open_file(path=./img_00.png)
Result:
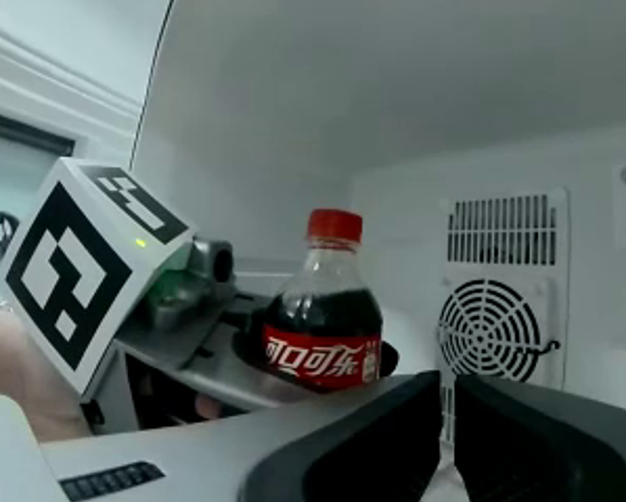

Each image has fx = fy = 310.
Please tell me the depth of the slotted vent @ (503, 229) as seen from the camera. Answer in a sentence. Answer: It's roughly 18.2 cm from the lens.
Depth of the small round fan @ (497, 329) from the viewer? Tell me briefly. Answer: Somewhere near 17.3 cm.
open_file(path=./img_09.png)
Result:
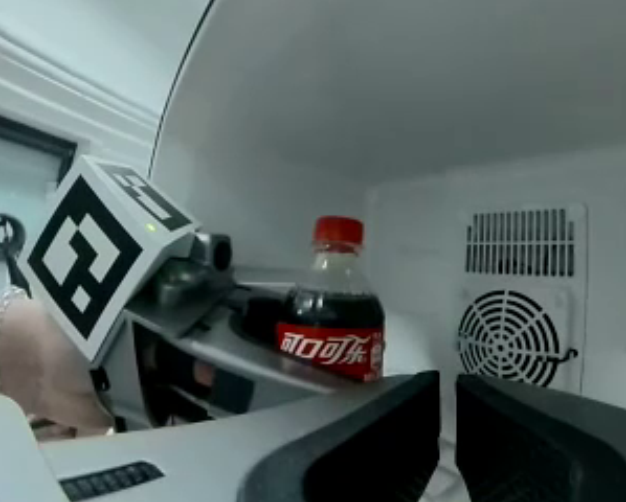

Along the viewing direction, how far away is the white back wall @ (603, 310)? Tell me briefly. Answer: About 13.0 cm.
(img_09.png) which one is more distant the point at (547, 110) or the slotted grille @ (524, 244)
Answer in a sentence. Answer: The slotted grille @ (524, 244) is deeper.
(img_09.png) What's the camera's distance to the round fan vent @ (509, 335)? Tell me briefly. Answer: 17.8 cm from the camera.
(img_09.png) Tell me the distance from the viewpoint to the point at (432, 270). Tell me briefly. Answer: Depth: 25.4 cm.
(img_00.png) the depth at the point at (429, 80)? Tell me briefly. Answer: Close to 13.5 cm.
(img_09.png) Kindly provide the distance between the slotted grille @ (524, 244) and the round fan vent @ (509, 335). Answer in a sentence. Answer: My estimate is 6.5 cm.
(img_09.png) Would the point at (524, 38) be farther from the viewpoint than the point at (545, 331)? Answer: No.
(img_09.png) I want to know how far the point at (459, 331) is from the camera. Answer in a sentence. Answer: It's 22.0 cm away.
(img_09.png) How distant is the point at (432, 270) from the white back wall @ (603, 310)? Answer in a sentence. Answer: I get 14.2 cm.
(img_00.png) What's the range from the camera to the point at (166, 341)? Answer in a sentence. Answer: The point at (166, 341) sits about 13.5 cm away.
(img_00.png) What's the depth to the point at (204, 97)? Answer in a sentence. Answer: Its depth is about 19.8 cm.
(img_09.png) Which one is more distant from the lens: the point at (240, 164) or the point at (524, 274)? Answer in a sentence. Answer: The point at (240, 164) is farther.
